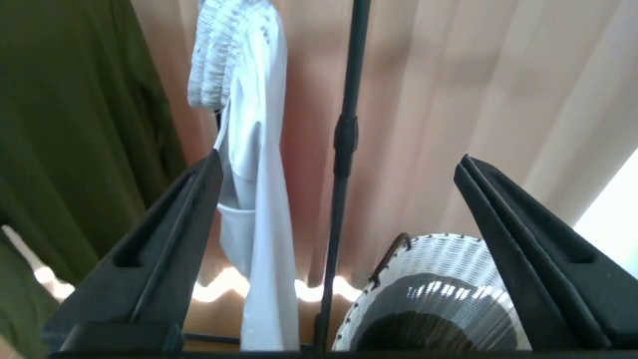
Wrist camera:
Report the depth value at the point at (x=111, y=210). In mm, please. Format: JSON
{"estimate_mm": 601}
